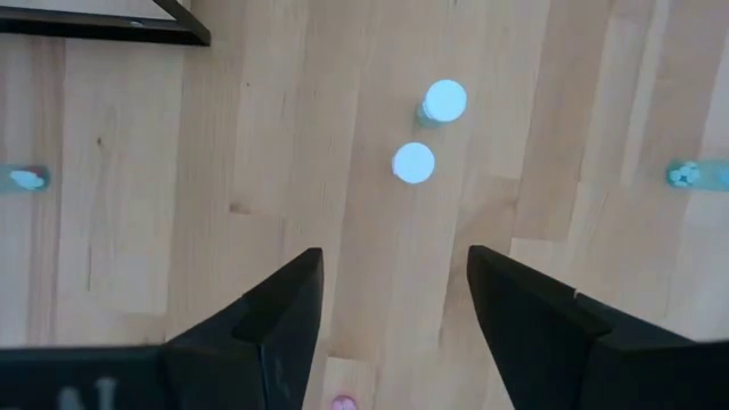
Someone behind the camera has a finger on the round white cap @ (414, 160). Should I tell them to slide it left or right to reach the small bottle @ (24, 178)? left
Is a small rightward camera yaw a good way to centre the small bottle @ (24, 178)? no
